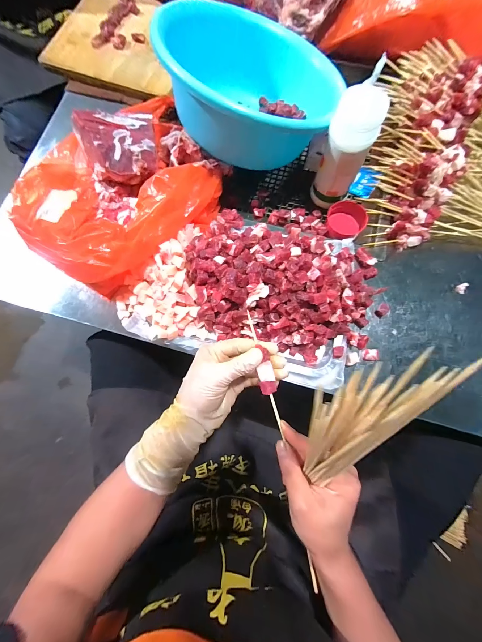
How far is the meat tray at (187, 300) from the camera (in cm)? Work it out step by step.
Opposite edges: (116, 300), (346, 348)
Actual span: about 34.1 cm
Span in the image = sqrt((346 - 116)^2 + (348 - 300)^2) = 235 px
Focal length: about 250 px
Distance from the camera = focal length * actual span / span in the image = 250 * 34.1 / 235 = 36.3 cm
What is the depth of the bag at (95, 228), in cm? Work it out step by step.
Opposite edges: (68, 276), (205, 162)
Actual span: about 27.6 cm
Span in the image = sqrt((205 - 68)^2 + (276 - 162)^2) = 178 px
Distance from the camera = focal length * actual span / span in the image = 250 * 27.6 / 178 = 38.8 cm
